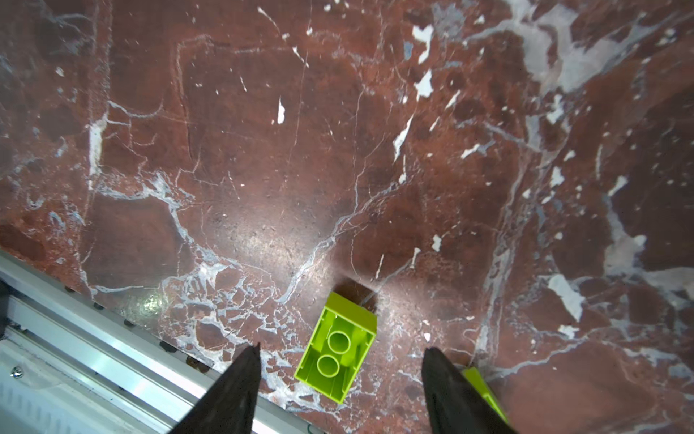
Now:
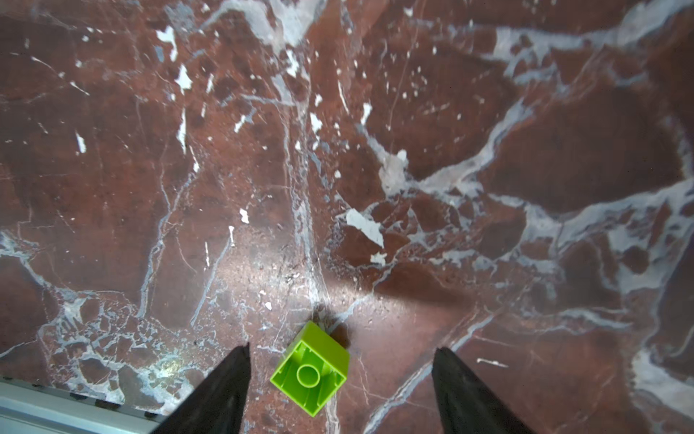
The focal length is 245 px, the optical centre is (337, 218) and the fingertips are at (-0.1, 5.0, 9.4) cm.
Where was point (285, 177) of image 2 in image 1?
[498, 220]
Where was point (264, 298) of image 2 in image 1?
[425, 328]
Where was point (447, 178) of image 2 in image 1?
[680, 278]
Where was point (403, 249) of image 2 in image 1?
[599, 330]
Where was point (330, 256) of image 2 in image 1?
[516, 311]
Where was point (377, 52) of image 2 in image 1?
[659, 129]
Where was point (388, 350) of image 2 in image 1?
[540, 417]
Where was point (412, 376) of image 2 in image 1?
out of view
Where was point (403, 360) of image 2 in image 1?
[551, 431]
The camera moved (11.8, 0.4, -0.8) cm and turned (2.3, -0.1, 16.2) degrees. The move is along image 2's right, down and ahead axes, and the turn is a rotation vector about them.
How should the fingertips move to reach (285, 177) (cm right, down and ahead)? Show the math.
Same point in image 1: (498, 220)
Lens distortion: small
Without the rotation = (498, 220) rotated by (-2.3, 0.1, -16.2) degrees = (494, 185)
Shift in x = 494 − 285 = 209 px
Pixels from centre = 494 − 337 = 157 px
Depth = (focal length × move right − pixels from centre × move ahead) ÷ shift = (245 × 11.8 − 157 × (-0.8)) ÷ 209 = (2891 − (-125.6)) ÷ 209 = 3016.6 ÷ 209 = 14.4 cm
Right of the camera = (x − centre x) × depth ÷ focal length = (285 − 337) × 14.4 ÷ 245 = -3.1 cm
Down from the camera = (y − centre y) × depth ÷ focal length = (177 − 218) × 14.4 ÷ 245 = -2.4 cm
From the fingertips = (right, down, depth) − fingertips = (-3.1, -2.4, 14.4) − (-0.1, 5.0, 9.4) = (-3.0, -7.4, 5.0) cm
Between the fingers? no
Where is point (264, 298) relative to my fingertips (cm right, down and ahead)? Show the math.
Same point in image 1: (425, 328)
Lens distortion: small
Without the rotation = (425, 328) rotated by (-2.3, 0.1, -16.2) degrees = (456, 310)
Shift in x = 456 − 264 = 192 px
Pixels from centre = 456 − 337 = 119 px
Depth = (focal length × move right − pixels from centre × move ahead) ÷ shift = (245 × 11.8 − 119 × (-0.8)) ÷ 192 = (2891 − (-95.2)) ÷ 192 = 2986.2 ÷ 192 = 15.6 cm
Right of the camera ≈ -4.6 cm
Down from the camera ≈ 4.8 cm
From the fingertips = (right, down, depth) − fingertips = (-4.6, 4.8, 15.6) − (-0.1, 5.0, 9.4) = (-4.5, -0.2, 6.2) cm
Between the fingers? no
